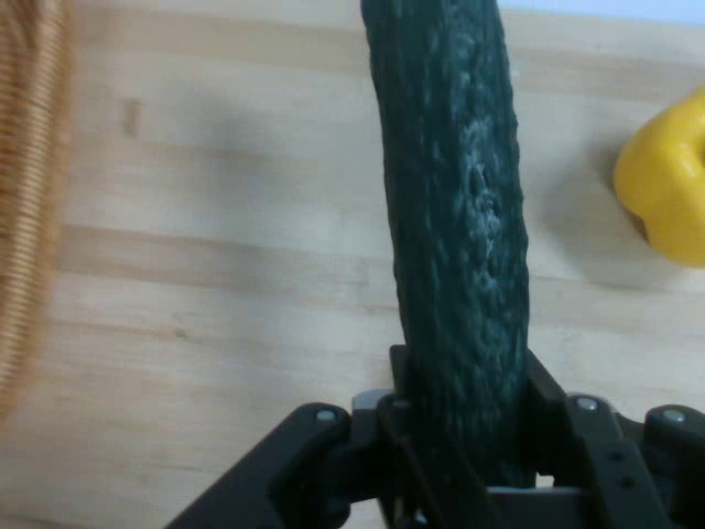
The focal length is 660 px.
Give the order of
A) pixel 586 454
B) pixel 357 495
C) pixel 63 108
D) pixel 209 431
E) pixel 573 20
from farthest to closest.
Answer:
pixel 573 20 → pixel 209 431 → pixel 63 108 → pixel 357 495 → pixel 586 454

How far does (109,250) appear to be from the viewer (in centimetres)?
33.8

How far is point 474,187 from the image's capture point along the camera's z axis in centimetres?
14.0

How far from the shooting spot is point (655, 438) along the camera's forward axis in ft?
0.452

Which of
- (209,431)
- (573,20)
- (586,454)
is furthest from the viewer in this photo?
(573,20)

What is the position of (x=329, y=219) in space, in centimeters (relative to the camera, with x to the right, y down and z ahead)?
(-1.2, -2.3, 34.0)

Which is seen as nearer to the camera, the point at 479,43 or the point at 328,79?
the point at 479,43

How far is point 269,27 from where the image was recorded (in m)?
0.353

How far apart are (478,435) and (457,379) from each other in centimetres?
1.3

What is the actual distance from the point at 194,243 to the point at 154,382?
0.072m

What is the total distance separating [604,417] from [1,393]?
0.224m

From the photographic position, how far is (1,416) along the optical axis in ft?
0.893

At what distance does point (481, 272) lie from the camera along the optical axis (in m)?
0.142

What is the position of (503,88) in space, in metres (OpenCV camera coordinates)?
(0.032, -0.038, 0.144)

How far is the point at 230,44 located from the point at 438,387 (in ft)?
0.868

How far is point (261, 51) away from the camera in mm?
351

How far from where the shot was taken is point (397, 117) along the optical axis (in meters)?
0.144

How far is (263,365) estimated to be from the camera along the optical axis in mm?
331

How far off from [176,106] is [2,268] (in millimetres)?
129

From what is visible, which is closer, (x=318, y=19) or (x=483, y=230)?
(x=483, y=230)

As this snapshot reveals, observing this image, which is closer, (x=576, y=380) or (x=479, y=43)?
(x=479, y=43)

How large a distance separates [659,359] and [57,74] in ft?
0.997

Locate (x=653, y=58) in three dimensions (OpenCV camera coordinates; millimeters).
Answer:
(157, -107, 352)
